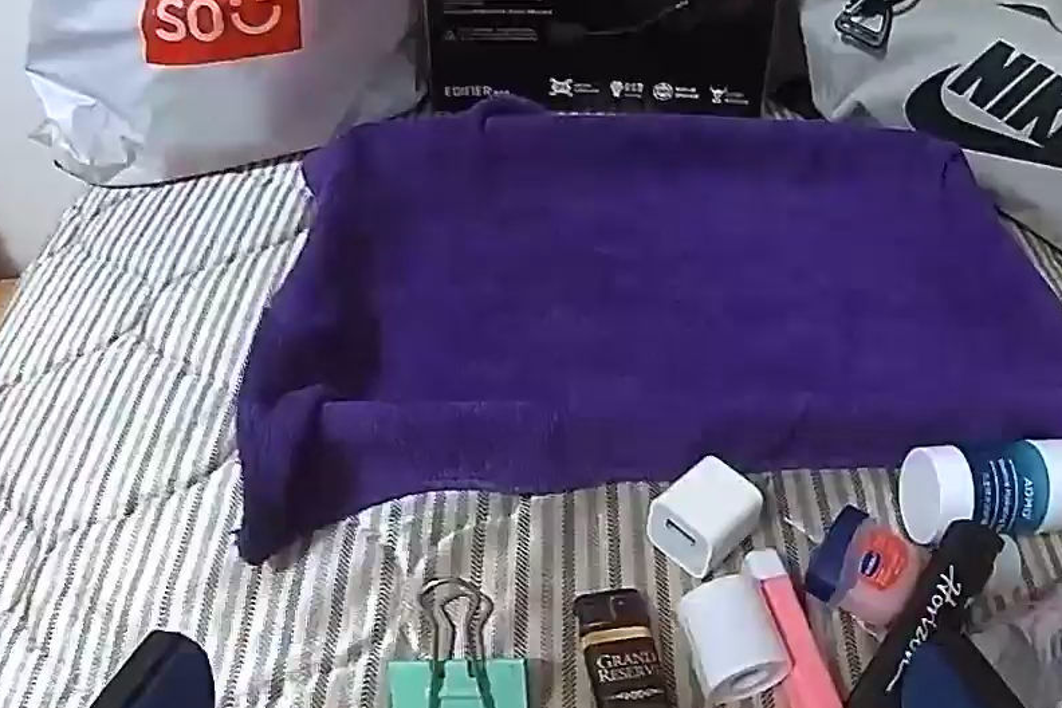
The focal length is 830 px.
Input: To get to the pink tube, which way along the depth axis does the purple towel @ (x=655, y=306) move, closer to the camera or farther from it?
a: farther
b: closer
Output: b
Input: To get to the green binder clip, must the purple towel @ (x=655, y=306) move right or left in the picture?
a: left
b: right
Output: a
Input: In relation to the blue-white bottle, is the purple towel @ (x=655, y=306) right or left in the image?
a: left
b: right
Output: a
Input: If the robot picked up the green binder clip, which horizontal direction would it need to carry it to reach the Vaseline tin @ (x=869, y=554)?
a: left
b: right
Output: b
